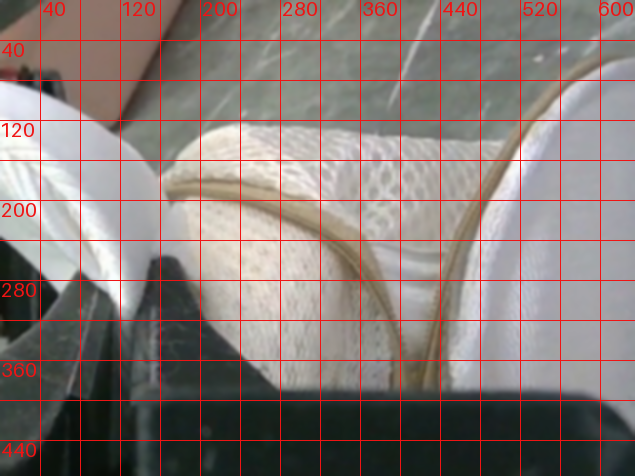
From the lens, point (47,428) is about 6.9 centimetres away.
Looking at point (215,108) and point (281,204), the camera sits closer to point (281,204).
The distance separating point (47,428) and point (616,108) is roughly 15.3 centimetres.
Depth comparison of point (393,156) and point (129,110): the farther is point (129,110).
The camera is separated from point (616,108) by 18.8 centimetres.
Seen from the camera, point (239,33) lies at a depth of 53.4 centimetres.
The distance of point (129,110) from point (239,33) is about 9.5 centimetres.
